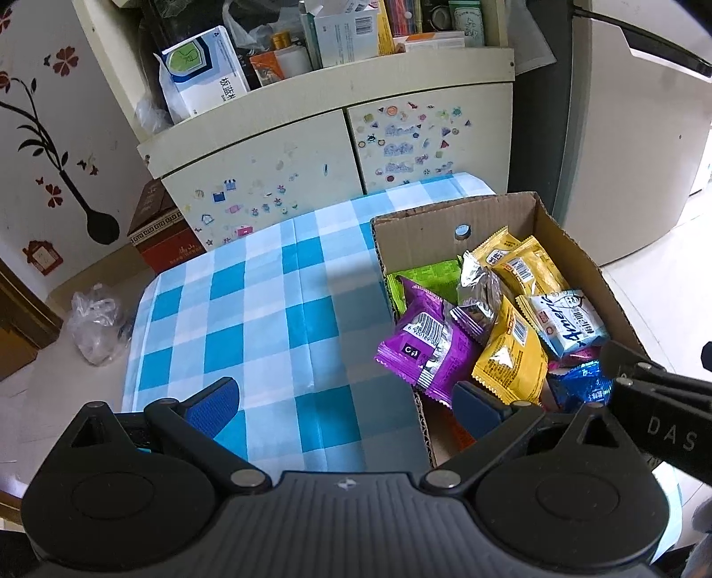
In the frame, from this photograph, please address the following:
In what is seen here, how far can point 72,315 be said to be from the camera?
2.164 ft

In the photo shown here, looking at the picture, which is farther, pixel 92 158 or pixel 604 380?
pixel 92 158

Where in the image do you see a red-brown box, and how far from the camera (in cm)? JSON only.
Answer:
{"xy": [160, 235], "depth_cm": 62.1}

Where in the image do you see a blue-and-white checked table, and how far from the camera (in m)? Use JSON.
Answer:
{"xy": [266, 311], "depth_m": 0.382}

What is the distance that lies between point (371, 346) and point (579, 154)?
1.407ft

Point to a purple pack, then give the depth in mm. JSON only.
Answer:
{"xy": [423, 347], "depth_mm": 213}

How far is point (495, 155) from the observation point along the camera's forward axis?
46.4 cm

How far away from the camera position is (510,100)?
387 mm

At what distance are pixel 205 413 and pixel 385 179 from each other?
0.435m

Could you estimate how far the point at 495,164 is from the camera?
1.569 ft

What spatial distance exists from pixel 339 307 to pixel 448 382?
0.174m

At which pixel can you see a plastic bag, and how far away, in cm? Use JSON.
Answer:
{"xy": [95, 320], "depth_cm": 68.2}

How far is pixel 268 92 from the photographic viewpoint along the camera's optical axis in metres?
0.332

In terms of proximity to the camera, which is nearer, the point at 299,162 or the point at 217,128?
the point at 217,128

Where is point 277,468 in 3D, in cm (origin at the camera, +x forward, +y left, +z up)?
(26.6, 6.2, -14.6)

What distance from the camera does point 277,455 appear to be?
27.4cm

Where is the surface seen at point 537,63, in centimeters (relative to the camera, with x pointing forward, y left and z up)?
(34.7, -29.9, 37.7)

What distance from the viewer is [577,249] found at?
26.0 centimetres

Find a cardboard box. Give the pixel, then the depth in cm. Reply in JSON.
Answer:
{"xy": [423, 222], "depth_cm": 31.3}

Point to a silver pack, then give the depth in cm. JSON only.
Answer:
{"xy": [481, 289], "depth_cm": 25.3}

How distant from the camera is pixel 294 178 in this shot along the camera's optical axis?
17.10 inches

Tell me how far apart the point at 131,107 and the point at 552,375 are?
53.5 cm

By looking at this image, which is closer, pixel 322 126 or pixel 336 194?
pixel 322 126
